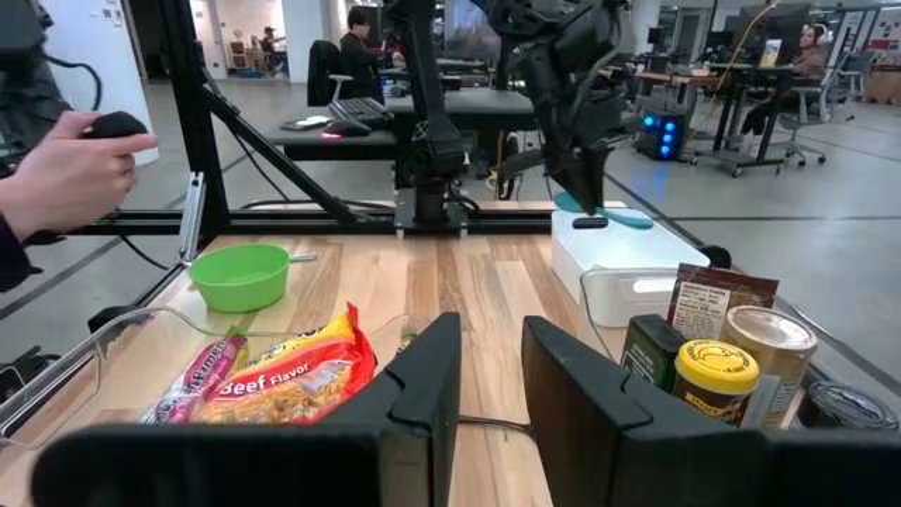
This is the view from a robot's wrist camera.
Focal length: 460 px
**Question:** The ramen packet at <289, 386> is the target. How far do I shift sideways and vertically to align?
A. 0.11 meters to the left, 0.11 meters down
B. 0.11 meters to the right, 0.11 meters down
C. 0.11 meters to the right, 0.11 meters up
D. 0.11 meters to the left, 0.11 meters up
**Answer:** A

**Question:** Determine if the end effector, advanced 0.06 meters along its pointing direction, would still be short of the ramen packet at <289, 386>.
A. No
B. Yes
**Answer:** B

